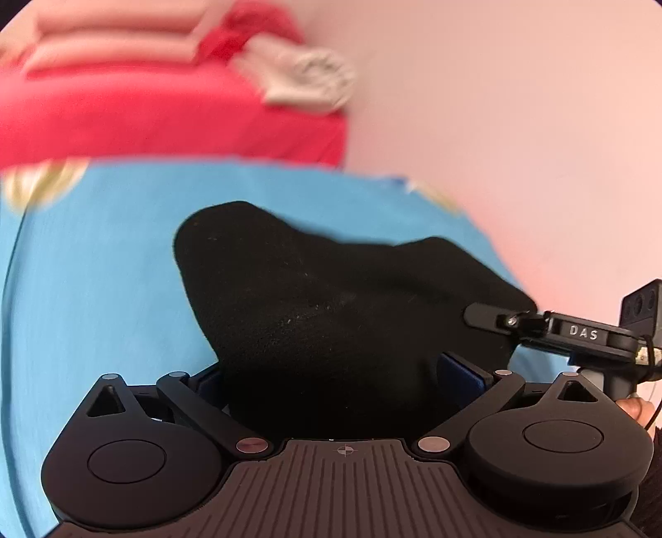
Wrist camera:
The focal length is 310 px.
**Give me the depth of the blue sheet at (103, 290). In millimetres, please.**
164 mm.

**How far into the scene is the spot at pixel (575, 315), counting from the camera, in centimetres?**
49.0 cm.

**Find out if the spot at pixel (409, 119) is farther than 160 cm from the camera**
Nope.

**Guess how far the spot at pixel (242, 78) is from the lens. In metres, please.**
0.726 m.

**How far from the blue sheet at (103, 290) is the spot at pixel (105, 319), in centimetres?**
2.4 cm.

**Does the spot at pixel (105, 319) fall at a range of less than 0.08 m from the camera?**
Nope.

